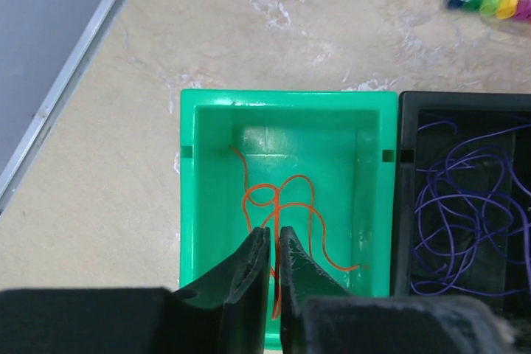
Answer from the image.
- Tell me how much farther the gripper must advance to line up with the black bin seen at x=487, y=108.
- 5.9 cm
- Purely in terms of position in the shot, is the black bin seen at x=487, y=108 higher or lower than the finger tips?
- higher
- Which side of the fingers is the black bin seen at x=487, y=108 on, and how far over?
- right 11.2 cm
